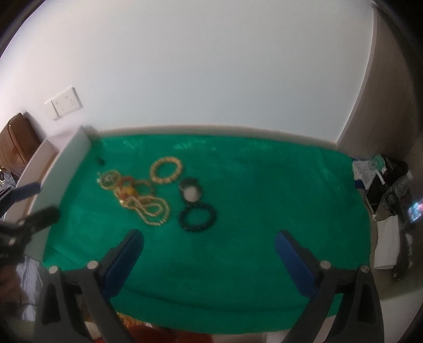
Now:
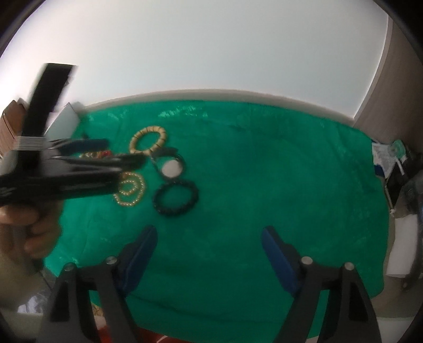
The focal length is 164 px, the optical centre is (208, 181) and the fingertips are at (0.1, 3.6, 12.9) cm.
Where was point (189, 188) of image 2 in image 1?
[207, 209]
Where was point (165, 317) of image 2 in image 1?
[193, 315]
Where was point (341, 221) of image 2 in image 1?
[327, 228]
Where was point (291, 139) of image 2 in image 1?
[284, 166]
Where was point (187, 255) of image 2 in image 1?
[211, 262]
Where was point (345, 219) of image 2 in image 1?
[331, 226]
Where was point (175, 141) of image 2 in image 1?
[190, 171]
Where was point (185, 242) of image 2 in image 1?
[208, 252]
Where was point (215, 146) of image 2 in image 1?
[225, 175]
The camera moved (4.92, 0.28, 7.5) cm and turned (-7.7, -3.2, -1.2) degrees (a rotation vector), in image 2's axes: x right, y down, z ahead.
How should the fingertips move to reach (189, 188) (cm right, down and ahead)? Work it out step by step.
In image 1: (207, 209)
Lens distortion: small
Corrected for the turn = (207, 209) rotated by (7.7, 3.2, 1.2) degrees = (216, 187)
Disparity in x = 216 − 189 = 27 px
Pixels from centre = 216 − 208 = 8 px
Depth = (focal length × move right − pixels from centre × move ahead) ÷ disparity = (164 × 4.92 − 8 × 7.5) ÷ 27 = (806.88 − 60) ÷ 27 = 746.88 ÷ 27 = 27.7 cm
Right of the camera = (x − centre x) × depth ÷ focal length = (189 − 208) × 27.7 ÷ 164 = -3.2 cm
Down from the camera = (y − centre y) × depth ÷ focal length = (188 − 181) × 27.7 ÷ 164 = 1.2 cm
Offset = (right, down, depth) − fingertips = (-3.2, 1.2, 27.7) − (0.1, 3.6, 12.9) = (-3.3, -2.4, 14.8) cm
Would the fingertips close on that exact spot? no
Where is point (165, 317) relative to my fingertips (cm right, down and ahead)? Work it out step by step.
In image 1: (193, 315)
Lens distortion: too large to triangulate
Depth ≈ 17.5 cm
Right of the camera ≈ -6.5 cm
Down from the camera ≈ 20.4 cm
Offset = (right, down, depth) − fingertips = (-6.5, 20.4, 17.5) − (0.1, 3.6, 12.9) = (-6.6, 16.8, 4.6) cm
Would the fingertips close on that exact spot? no
